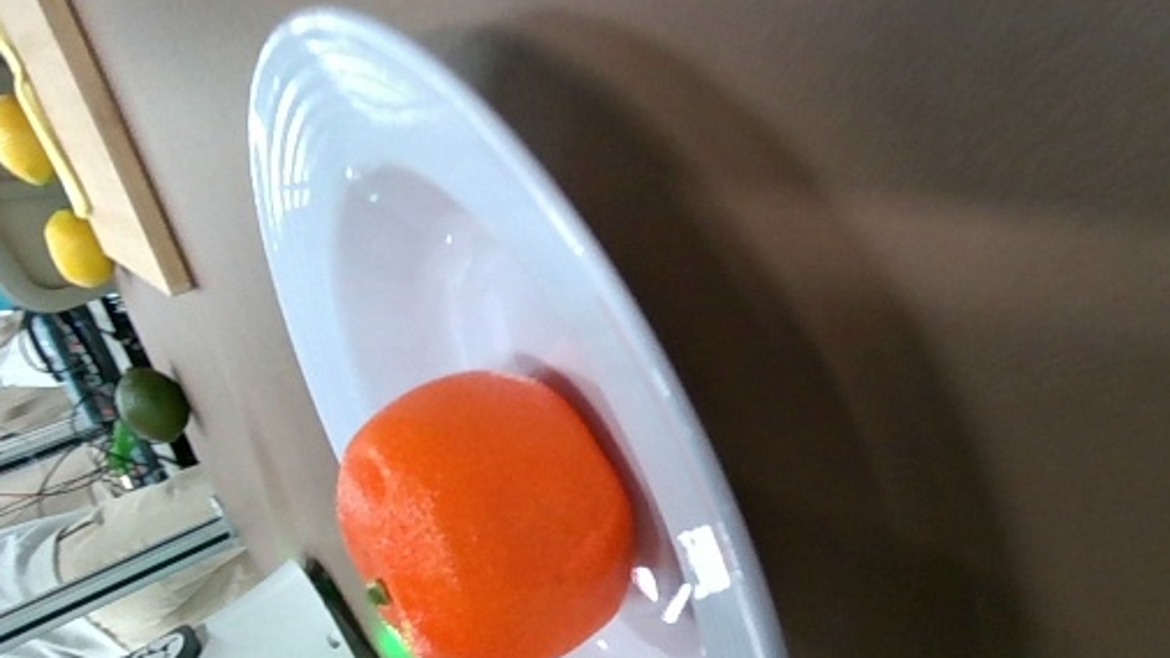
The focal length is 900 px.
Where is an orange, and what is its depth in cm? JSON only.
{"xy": [485, 503], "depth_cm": 19.0}
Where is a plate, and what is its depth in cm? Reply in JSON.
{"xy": [427, 253], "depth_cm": 22.5}
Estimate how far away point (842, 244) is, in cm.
13.8
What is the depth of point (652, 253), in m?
0.177
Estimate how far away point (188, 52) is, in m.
0.387
